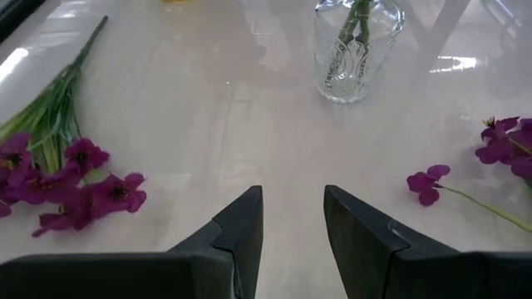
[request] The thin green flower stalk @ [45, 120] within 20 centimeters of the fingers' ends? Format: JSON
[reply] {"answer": false}
